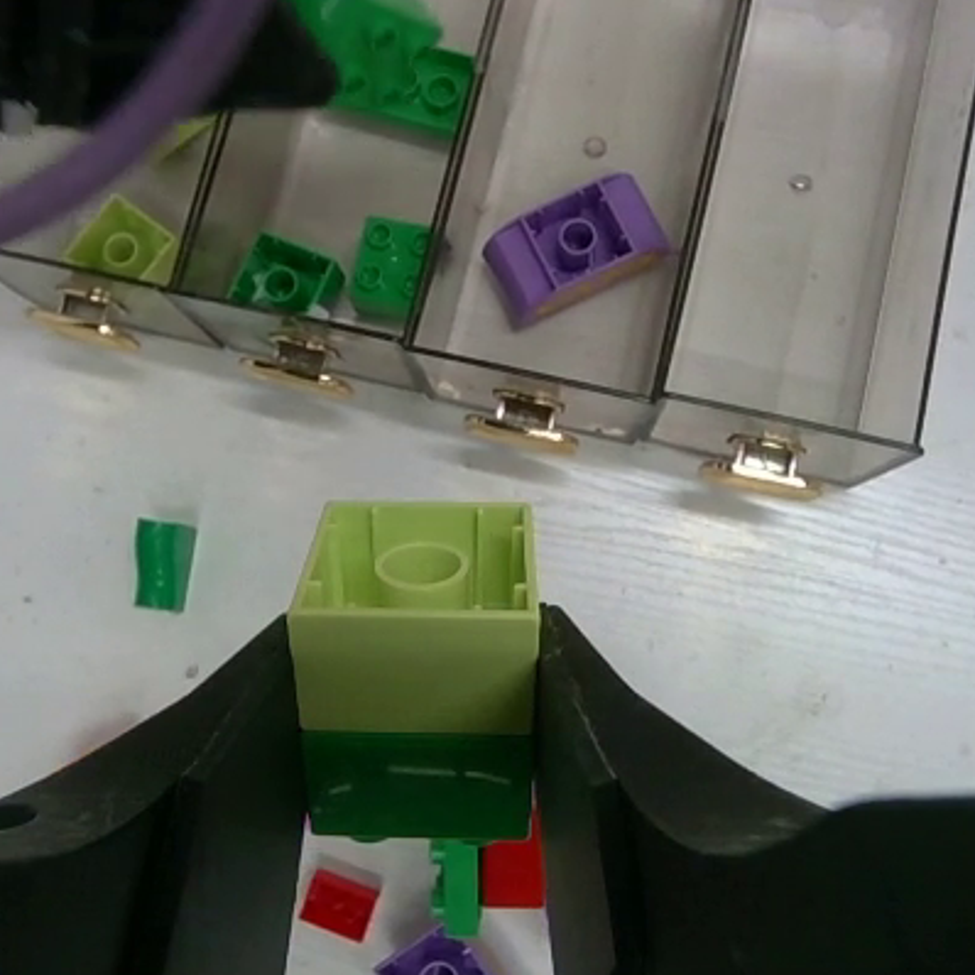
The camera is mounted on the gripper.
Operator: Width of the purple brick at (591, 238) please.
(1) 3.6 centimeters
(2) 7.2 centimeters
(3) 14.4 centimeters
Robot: (1) 3.6 centimeters
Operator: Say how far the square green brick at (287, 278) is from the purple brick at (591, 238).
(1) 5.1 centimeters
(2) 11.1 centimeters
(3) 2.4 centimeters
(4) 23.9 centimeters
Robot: (2) 11.1 centimeters
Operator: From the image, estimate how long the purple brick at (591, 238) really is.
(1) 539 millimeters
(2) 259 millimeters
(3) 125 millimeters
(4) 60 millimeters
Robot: (4) 60 millimeters
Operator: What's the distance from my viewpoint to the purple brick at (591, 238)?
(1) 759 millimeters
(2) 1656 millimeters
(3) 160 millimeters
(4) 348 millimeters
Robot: (4) 348 millimeters
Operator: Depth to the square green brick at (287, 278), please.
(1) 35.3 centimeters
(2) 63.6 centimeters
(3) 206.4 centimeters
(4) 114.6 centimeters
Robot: (1) 35.3 centimeters
